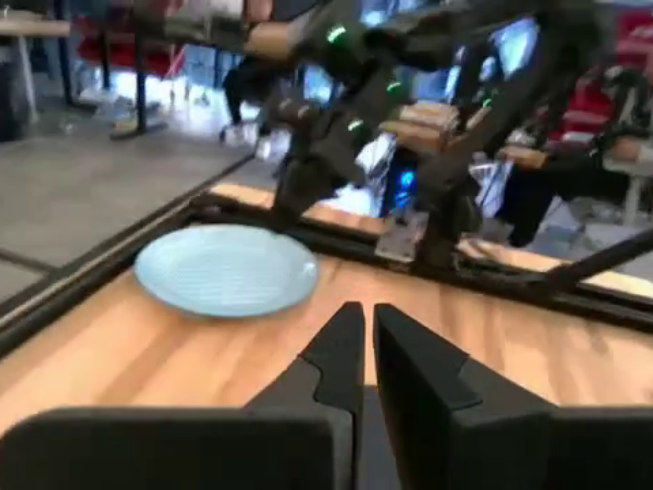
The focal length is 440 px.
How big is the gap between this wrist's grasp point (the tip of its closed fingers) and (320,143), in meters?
0.334

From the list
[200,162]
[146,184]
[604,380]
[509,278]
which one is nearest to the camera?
[604,380]

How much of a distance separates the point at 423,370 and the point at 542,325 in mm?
553

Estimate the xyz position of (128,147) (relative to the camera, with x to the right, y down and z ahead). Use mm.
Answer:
(-1615, -793, 3619)

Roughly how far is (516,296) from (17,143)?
3908 millimetres

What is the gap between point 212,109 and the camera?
154.66 inches

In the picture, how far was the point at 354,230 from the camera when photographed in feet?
2.276

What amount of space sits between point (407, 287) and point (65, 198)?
264.7 cm

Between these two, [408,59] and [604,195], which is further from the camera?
[604,195]

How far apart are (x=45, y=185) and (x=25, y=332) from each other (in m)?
2.813

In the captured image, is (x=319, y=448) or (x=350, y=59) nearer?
(x=319, y=448)

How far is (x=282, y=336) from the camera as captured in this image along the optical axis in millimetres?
467

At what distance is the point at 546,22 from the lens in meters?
0.475

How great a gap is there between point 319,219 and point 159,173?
109.49 inches

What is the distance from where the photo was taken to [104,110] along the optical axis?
12.555 feet

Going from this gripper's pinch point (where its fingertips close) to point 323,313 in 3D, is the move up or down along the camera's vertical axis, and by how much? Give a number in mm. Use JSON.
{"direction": "down", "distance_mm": 61}

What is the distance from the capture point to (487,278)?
0.599 metres

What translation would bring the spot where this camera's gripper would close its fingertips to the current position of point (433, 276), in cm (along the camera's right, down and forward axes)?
(13.7, 2.5, 50.2)

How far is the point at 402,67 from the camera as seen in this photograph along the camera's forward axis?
43.4 centimetres

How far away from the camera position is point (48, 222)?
234.3 centimetres

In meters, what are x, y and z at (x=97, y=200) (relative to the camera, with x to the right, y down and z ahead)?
(-1.366, -0.263, 2.642)

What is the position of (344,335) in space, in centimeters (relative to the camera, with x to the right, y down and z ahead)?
(0.4, 1.7, 8.4)

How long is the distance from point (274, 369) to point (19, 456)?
1.313 ft

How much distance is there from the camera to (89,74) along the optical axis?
3.757 metres

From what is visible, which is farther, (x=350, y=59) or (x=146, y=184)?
(x=146, y=184)

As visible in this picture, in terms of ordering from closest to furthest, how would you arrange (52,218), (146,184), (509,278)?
(509,278), (52,218), (146,184)

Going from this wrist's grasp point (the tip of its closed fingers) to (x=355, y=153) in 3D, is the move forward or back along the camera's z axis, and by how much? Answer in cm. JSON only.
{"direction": "forward", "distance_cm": 32.1}
